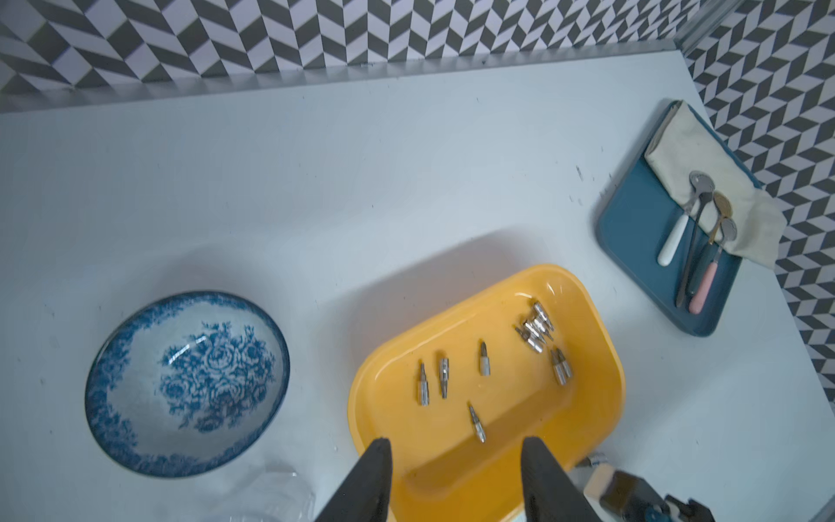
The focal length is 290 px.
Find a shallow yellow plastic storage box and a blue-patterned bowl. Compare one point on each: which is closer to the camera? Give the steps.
Shallow yellow plastic storage box: pixel (456, 479), depth ~ 28.2 cm
Blue-patterned bowl: pixel (189, 377), depth ~ 23.5 cm
Depths: 23.5 < 28.2
Closer to the camera: blue-patterned bowl
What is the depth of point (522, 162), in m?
0.40
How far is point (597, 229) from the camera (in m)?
0.41
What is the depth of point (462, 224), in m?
0.36
